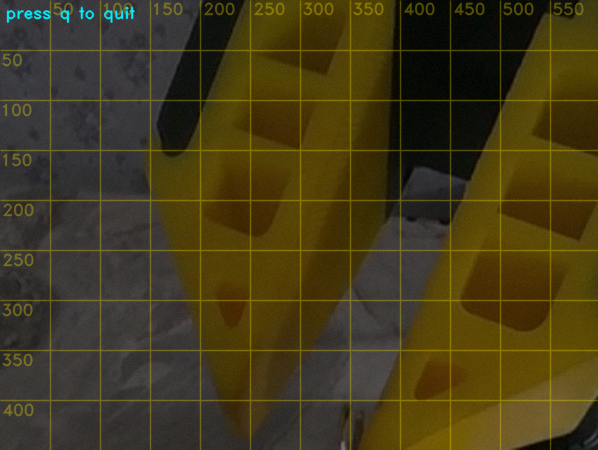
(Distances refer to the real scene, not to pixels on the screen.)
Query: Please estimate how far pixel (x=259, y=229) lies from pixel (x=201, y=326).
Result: 1.9 cm
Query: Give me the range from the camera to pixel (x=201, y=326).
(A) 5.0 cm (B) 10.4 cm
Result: B
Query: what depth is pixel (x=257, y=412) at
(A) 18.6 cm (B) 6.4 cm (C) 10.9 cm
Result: C
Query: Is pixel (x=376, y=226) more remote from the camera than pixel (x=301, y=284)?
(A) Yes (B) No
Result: A
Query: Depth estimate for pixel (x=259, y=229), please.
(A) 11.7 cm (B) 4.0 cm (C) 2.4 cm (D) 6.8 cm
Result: A
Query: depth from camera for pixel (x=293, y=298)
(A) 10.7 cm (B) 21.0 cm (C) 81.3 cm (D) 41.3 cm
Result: A
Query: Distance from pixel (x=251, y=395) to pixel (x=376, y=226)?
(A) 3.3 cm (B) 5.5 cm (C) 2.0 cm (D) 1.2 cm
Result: B
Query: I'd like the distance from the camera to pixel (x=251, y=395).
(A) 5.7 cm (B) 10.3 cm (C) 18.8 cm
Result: B
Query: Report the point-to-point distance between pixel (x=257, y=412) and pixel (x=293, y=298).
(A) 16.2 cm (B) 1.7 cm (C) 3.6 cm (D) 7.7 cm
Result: B
